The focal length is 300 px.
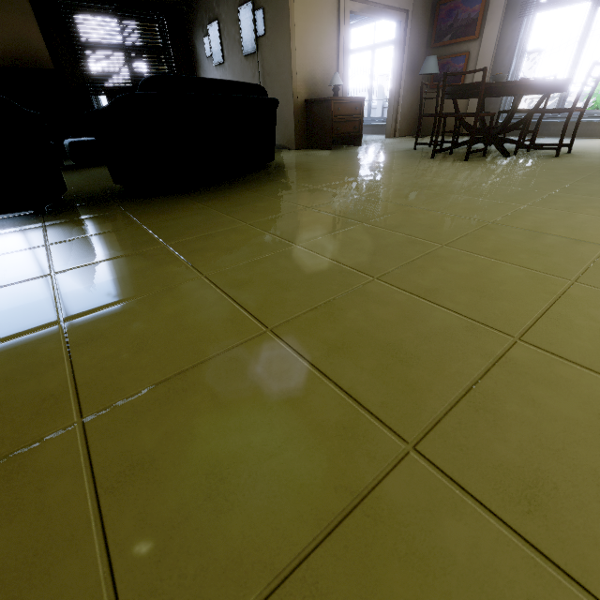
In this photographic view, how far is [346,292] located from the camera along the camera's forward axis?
1.10 meters

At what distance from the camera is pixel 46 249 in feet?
5.32

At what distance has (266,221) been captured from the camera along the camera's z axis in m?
1.89

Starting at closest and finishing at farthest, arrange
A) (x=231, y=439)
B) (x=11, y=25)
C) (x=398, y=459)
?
(x=398, y=459)
(x=231, y=439)
(x=11, y=25)

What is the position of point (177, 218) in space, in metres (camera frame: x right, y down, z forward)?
(-0.83, -0.55, 2.03)

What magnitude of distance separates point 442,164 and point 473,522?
3.86m

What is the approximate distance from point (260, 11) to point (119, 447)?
7.00 metres

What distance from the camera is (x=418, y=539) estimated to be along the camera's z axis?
458 mm

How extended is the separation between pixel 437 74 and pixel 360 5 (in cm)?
246

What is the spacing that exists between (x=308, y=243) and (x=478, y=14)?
7.67 meters

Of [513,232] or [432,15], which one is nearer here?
[513,232]

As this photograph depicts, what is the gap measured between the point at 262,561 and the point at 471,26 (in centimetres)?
883

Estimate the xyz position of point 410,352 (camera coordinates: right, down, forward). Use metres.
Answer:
(0.30, 0.14, 0.81)

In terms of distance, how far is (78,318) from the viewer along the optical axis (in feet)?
3.37

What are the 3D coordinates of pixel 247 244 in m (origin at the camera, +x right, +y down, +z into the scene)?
(-0.28, -0.29, 1.56)

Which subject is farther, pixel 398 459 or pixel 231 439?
pixel 231 439

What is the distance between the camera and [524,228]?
1.59 m

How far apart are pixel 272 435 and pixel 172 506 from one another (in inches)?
8.1

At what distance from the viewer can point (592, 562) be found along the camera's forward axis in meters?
0.43

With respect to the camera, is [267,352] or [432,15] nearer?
[267,352]

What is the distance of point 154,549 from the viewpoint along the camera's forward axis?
0.46m

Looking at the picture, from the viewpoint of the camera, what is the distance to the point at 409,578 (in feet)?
1.38

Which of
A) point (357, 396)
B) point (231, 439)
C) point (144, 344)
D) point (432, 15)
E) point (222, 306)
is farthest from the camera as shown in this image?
point (432, 15)
